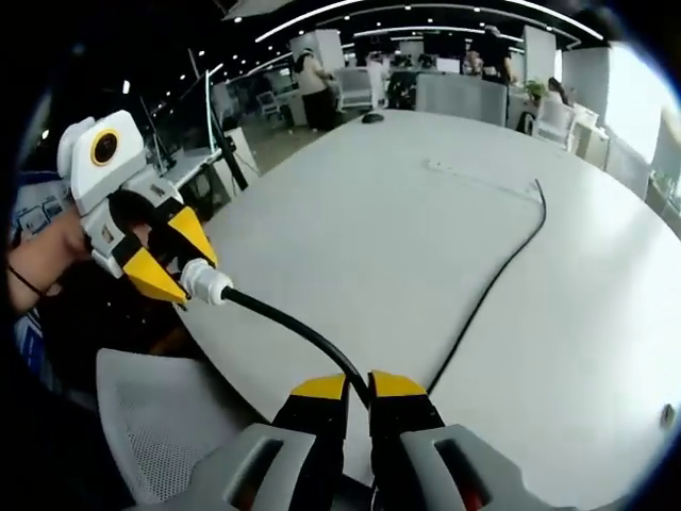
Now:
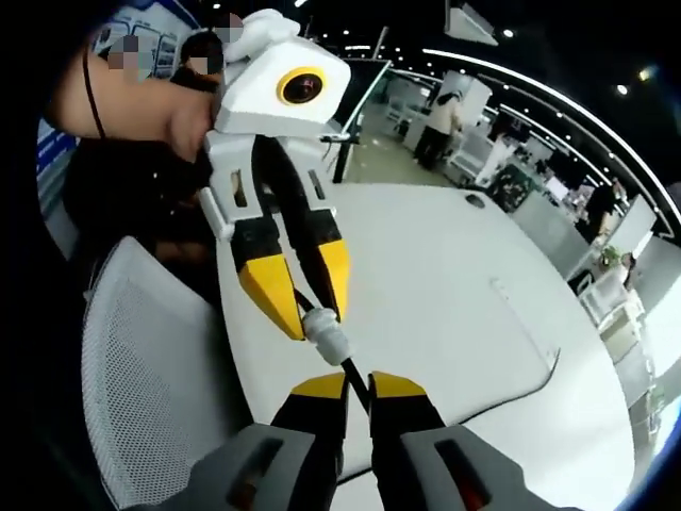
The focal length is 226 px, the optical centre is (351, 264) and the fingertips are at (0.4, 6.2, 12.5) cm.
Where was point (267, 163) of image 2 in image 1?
[121, 206]
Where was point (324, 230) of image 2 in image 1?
[170, 212]
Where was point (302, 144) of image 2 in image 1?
[138, 176]
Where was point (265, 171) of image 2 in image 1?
[122, 212]
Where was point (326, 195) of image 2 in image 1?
[166, 191]
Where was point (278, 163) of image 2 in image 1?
[129, 200]
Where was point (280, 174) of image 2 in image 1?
[132, 205]
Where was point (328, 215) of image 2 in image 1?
[171, 201]
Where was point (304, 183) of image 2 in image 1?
[148, 196]
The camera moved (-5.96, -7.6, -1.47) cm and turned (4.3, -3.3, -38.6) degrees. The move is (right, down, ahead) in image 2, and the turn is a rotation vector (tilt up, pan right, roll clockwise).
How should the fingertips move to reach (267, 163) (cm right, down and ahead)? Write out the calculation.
Same point in image 1: (121, 206)
Lens distortion: too large to triangulate
Depth by eye ≈ 14.4 cm
Right of the camera ≈ -6.1 cm
Down from the camera ≈ -7.3 cm
Offset = (right, down, depth) - fingertips = (-6.1, -7.3, 14.4) - (0.4, 6.2, 12.5) = (-6.5, -13.5, 1.9) cm
Would closing now pinch that exact spot? no
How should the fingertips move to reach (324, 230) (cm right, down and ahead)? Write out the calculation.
Same point in image 1: (170, 212)
Lens distortion: too large to triangulate
Depth by eye ≈ 14.0 cm
Right of the camera = (x - centre x) × depth / focal length = (324 - 351) × 14.0 / 226 = -1.7 cm
Down from the camera = (y - centre y) × depth / focal length = (230 - 264) × 14.0 / 226 = -2.1 cm
Offset = (right, down, depth) - fingertips = (-1.7, -2.1, 14.0) - (0.4, 6.2, 12.5) = (-2.1, -8.3, 1.5) cm
Would closing now pinch that exact spot? no
